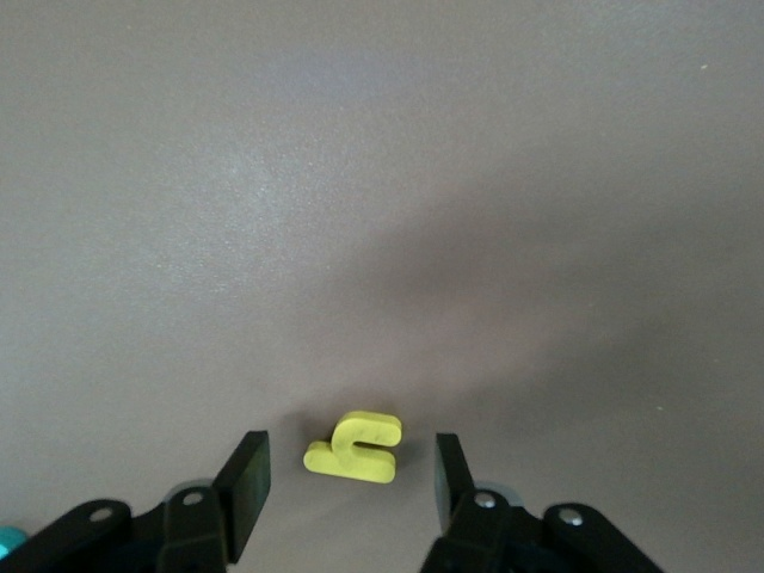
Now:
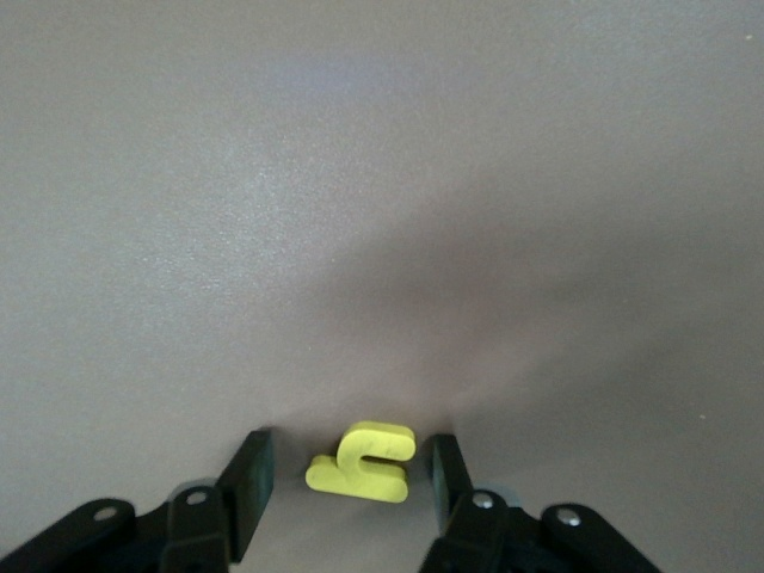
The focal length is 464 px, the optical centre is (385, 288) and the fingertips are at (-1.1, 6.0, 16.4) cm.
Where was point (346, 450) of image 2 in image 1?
[340, 437]
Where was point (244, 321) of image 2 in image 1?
[248, 321]
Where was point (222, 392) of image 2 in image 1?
[229, 384]
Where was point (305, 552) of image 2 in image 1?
[303, 526]
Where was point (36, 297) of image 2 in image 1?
[62, 299]
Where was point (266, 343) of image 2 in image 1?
[268, 341]
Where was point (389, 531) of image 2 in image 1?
[380, 509]
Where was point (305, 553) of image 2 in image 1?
[303, 527]
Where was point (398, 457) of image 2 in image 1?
[385, 443]
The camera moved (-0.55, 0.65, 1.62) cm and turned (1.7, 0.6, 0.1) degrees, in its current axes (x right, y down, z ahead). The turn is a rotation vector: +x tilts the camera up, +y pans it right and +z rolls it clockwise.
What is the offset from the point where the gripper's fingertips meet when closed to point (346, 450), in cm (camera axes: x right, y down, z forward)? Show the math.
Same point in image 1: (340, 437)
Lens distortion: small
Without the rotation = (340, 437) rotated by (-1.7, -0.6, -0.1) degrees = (335, 453)
Disparity in x = 335 - 346 = -11 px
Pixels from centre = 335 - 385 = -50 px
Depth = (focal length * move right - pixels from centre * move ahead) / disparity = (464 * (-0.55) - (-50) * 1.62) / (-11) = (-255.2 - (-81)) / (-11) = -174.2 / (-11) = 15.8 cm
Right of the camera = (x - centre x) * depth / focal length = (346 - 385) * 15.8 / 464 = -1.3 cm
Down from the camera = (y - centre y) * depth / focal length = (450 - 288) * 15.8 / 464 = 5.5 cm
Offset = (right, down, depth) - fingertips = (-1.3, 5.5, 15.8) - (-1.1, 6.0, 16.4) = (-0.2, -0.5, -0.6) cm
Would closing now pinch that exact spot? yes
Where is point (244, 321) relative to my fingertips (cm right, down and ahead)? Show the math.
Same point in image 1: (248, 321)
Lens distortion: small
Without the rotation = (248, 321) rotated by (-1.7, -0.6, -0.1) degrees = (242, 335)
Disparity in y = 335 - 321 = 14 px
Pixels from centre = 335 - 288 = 47 px
Depth = (focal length * move down - pixels from centre * move ahead) / disparity = (464 * 0.65 - 47 * 1.62) / 14 = (301.6 - 76.14) / 14 = 225.46 / 14 = 16.1 cm
Right of the camera = (x - centre x) * depth / focal length = (244 - 385) * 16.1 / 464 = -4.9 cm
Down from the camera = (y - centre y) * depth / focal length = (321 - 288) * 16.1 / 464 = 1.1 cm
Offset = (right, down, depth) - fingertips = (-4.9, 1.1, 16.1) - (-1.1, 6.0, 16.4) = (-3.8, -4.9, -0.3) cm
Would closing now pinch that exact spot? no
